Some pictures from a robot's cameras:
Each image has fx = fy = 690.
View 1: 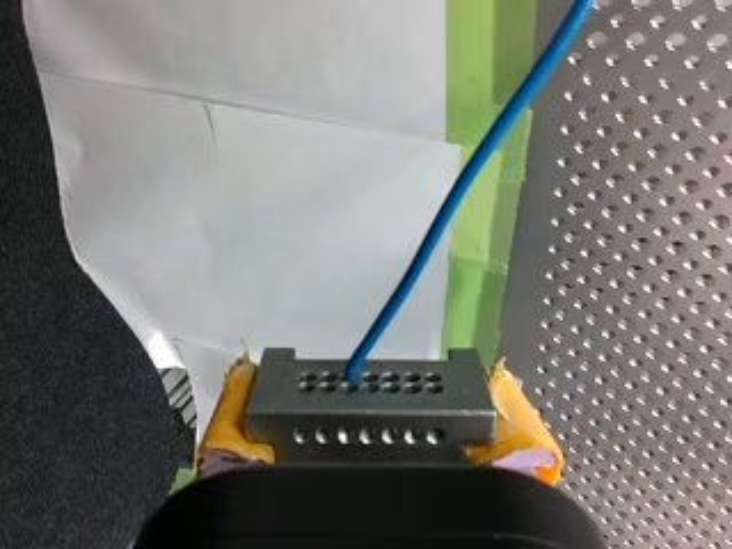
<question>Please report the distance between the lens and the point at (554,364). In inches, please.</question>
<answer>Approximately 19.6 inches.</answer>
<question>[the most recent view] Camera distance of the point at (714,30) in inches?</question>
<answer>Approximately 14.1 inches.</answer>
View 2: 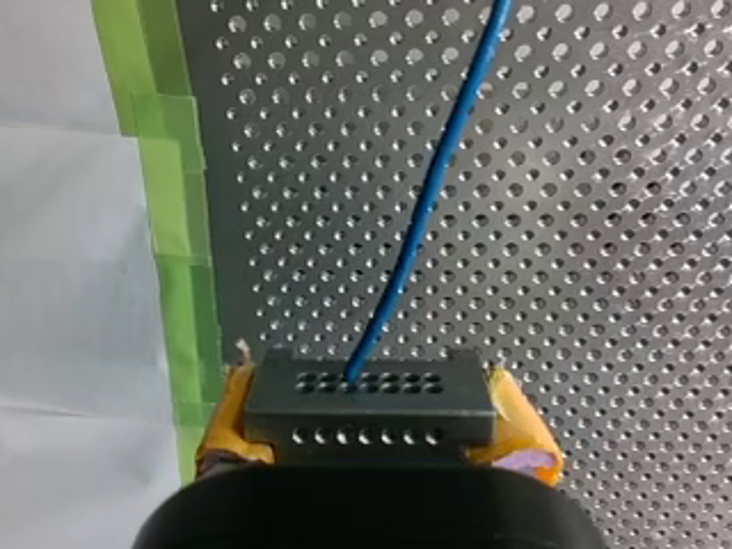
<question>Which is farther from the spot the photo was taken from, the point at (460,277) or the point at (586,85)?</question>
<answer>The point at (460,277).</answer>
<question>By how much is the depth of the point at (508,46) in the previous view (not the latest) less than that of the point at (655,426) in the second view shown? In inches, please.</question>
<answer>4.0 inches.</answer>
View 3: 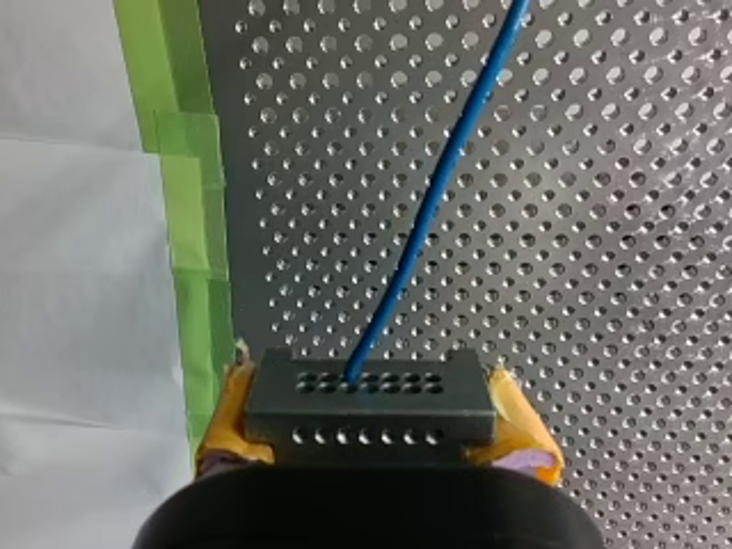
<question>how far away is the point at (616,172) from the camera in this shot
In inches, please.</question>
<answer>Approximately 16.3 inches.</answer>
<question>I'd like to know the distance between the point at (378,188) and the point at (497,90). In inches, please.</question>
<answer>Approximately 3.6 inches.</answer>
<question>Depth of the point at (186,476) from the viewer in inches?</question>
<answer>Approximately 22.5 inches.</answer>
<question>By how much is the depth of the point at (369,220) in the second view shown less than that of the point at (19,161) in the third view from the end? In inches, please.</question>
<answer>4.6 inches.</answer>
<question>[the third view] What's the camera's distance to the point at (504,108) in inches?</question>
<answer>Approximately 16.0 inches.</answer>
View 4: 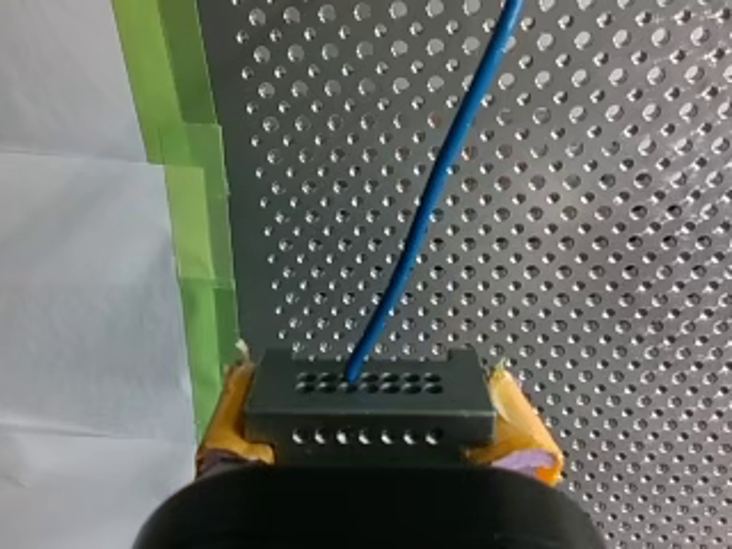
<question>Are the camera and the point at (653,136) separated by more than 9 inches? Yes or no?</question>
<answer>Yes.</answer>
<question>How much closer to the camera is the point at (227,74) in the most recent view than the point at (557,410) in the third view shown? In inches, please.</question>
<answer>3.4 inches.</answer>
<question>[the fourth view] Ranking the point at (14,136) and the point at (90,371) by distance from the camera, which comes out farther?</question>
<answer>The point at (90,371).</answer>
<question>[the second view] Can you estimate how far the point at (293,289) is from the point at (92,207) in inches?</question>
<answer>Approximately 5.7 inches.</answer>
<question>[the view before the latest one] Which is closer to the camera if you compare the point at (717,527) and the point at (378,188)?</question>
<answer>The point at (378,188).</answer>
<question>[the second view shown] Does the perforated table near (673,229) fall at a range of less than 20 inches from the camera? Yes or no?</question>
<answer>Yes.</answer>
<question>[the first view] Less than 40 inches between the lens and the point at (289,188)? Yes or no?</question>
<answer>Yes.</answer>
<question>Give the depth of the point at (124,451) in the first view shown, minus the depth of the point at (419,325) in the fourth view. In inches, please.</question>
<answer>7.4 inches.</answer>
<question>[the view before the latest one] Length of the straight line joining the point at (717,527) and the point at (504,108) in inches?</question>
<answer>Approximately 14.4 inches.</answer>
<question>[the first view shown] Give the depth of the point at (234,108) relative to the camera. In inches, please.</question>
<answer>Approximately 19.4 inches.</answer>
